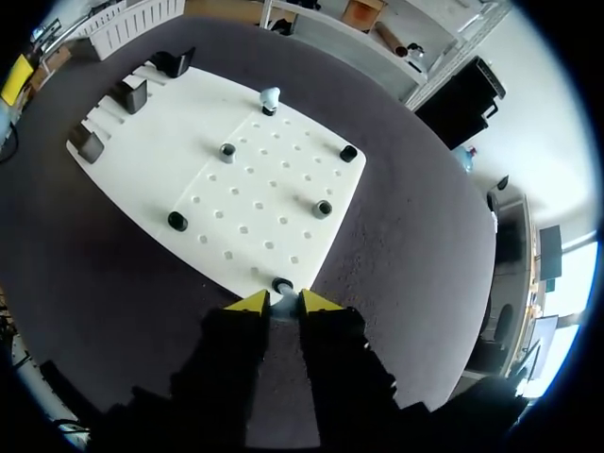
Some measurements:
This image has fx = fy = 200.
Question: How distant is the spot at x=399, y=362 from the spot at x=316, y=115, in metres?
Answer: 0.274 m.

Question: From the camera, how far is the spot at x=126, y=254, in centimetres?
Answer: 11.2 cm.

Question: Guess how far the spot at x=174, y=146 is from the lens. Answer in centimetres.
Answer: 13.3 cm.

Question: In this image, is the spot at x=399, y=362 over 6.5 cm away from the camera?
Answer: Yes.

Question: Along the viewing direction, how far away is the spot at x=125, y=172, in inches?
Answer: 4.7 in.

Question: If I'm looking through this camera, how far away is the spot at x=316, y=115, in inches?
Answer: 7.3 in.

